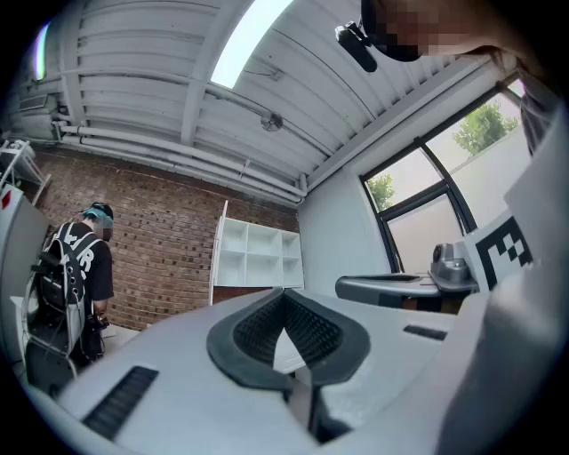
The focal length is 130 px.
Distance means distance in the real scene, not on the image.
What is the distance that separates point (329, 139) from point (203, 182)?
182.5 cm

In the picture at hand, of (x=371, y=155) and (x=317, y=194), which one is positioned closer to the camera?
(x=371, y=155)

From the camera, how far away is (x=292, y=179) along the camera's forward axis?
2.300 meters

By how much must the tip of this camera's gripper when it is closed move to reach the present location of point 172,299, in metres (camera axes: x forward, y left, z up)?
(0.843, 1.057, -0.644)

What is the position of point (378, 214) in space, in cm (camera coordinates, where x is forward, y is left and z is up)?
(150.6, -120.5, 13.8)

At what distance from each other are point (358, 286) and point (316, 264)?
6.209ft

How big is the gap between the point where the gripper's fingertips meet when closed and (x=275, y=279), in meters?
1.485

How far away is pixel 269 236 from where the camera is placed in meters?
1.762

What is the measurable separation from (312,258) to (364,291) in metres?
1.953

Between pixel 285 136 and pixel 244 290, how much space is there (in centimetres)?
197.8

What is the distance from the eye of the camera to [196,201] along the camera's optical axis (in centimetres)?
145.9

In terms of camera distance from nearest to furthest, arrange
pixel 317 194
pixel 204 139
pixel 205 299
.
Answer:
pixel 205 299
pixel 204 139
pixel 317 194

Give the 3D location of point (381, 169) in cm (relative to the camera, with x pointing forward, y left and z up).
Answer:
(159.3, -140.5, 80.9)

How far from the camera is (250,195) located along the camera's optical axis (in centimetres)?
200.6

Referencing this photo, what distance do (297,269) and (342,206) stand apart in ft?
3.378

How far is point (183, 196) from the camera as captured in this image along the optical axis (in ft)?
4.519

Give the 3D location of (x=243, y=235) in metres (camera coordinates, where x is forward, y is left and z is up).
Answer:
(1.470, 0.462, -0.109)

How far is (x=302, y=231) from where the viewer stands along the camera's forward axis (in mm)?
2285

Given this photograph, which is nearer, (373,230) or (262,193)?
(373,230)

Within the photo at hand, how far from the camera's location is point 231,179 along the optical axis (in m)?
1.685

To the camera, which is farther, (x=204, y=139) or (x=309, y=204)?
(x=309, y=204)

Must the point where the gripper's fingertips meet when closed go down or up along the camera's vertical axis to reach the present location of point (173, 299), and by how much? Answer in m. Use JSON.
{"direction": "down", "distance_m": 0.645}

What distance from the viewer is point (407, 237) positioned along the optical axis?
1.248 meters

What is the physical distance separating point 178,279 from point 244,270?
685 mm

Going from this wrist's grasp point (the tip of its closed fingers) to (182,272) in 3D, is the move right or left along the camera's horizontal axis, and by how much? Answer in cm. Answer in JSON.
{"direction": "left", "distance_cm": 101.5}

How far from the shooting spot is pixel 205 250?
1.331 m

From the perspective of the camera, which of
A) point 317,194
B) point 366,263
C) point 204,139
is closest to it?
point 366,263
